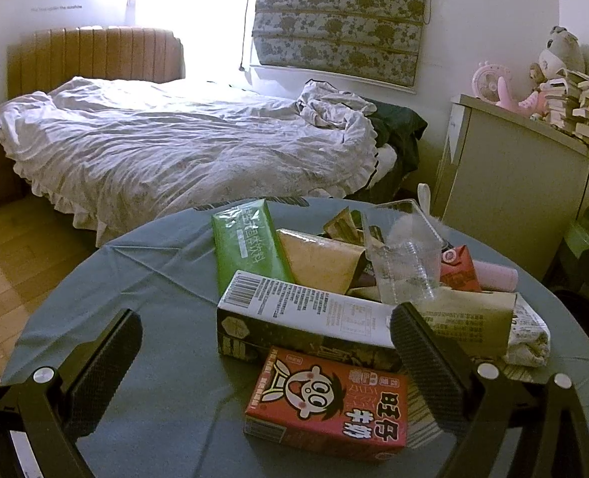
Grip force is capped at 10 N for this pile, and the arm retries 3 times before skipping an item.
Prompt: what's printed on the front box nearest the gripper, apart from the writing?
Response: It has a cartoon face of a child printed in white and black.

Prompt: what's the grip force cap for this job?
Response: 10 N

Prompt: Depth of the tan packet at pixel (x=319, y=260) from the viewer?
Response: around 24.4 cm

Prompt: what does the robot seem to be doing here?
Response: It looks like it's picking items out of a cluttered pile on a table.

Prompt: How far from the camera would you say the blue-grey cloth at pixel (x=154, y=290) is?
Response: around 23.2 cm

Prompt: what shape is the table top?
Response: It looks round, with a curved edge at the back.

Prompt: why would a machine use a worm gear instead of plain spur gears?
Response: A worm gear gives a big speed reduction in a small space and often resists being back-driven.

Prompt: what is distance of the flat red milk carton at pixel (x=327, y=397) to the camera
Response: around 14.8 cm

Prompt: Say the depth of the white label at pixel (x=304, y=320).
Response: around 17.3 cm

